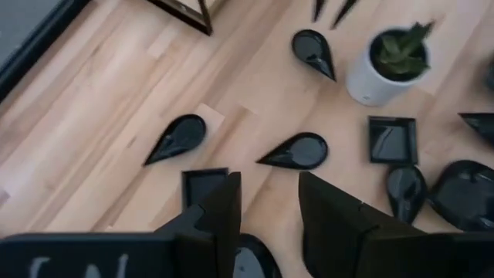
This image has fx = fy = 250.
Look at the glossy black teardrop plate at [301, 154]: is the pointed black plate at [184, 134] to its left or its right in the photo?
Left.
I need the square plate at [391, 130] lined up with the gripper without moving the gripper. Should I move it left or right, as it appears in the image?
Left.
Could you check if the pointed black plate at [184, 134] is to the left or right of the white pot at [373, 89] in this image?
Left.
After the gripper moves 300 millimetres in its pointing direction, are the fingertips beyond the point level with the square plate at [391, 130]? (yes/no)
Yes.
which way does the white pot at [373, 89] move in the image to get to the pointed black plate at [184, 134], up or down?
Down.
